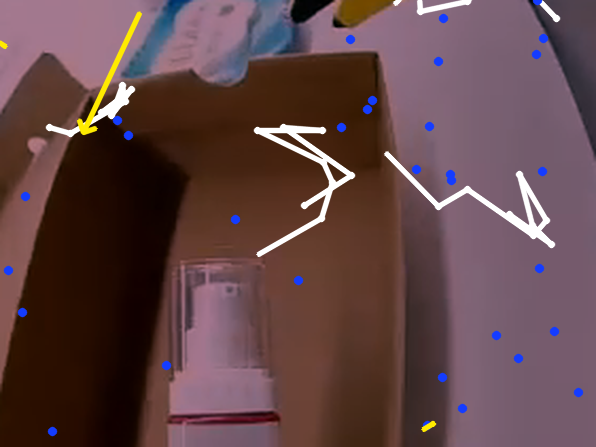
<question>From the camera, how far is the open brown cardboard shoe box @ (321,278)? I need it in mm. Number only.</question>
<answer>243</answer>
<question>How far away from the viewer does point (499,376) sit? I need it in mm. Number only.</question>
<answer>207</answer>
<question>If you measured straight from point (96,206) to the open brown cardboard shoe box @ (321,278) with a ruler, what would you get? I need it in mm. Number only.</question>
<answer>127</answer>
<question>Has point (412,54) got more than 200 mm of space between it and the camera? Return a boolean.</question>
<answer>True</answer>
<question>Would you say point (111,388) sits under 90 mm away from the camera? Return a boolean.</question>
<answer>False</answer>
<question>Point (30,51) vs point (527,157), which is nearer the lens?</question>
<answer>point (527,157)</answer>
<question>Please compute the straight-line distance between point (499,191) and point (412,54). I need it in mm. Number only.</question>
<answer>133</answer>
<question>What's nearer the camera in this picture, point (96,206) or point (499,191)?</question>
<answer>point (96,206)</answer>
